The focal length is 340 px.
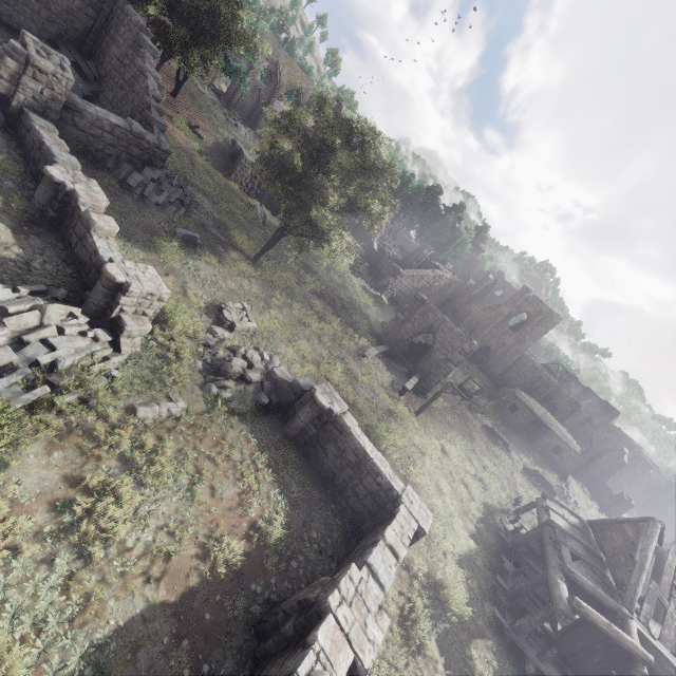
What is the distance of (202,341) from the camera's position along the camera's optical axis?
40.6 ft

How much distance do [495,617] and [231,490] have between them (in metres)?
11.7

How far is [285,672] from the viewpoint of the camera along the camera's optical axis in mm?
5523

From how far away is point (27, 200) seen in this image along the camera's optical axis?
11.1m

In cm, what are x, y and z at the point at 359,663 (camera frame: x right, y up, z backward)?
(38, -579, -600)

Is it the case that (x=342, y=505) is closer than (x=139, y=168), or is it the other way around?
(x=342, y=505)

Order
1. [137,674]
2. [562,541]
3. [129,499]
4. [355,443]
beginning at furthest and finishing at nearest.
[562,541], [355,443], [129,499], [137,674]

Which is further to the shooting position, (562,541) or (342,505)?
(562,541)

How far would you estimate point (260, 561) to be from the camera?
339 inches

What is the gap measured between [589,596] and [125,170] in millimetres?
28722

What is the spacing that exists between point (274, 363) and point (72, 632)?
32.5ft

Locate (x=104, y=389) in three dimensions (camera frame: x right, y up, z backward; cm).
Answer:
(-566, -124, -817)

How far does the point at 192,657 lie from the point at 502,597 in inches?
540

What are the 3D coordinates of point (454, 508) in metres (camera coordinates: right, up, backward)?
(5.85, -8.56, -16.95)

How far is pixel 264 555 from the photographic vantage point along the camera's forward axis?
880cm

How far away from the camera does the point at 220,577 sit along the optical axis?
7680 mm

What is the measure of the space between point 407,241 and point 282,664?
80.5 m

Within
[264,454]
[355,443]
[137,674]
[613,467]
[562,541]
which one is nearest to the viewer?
[137,674]

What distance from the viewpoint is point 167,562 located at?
7.15 metres

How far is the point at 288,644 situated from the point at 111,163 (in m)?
19.3

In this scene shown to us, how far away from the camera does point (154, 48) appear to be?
57.8 ft

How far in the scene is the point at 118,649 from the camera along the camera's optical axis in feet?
19.1

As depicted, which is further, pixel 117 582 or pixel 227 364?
pixel 227 364
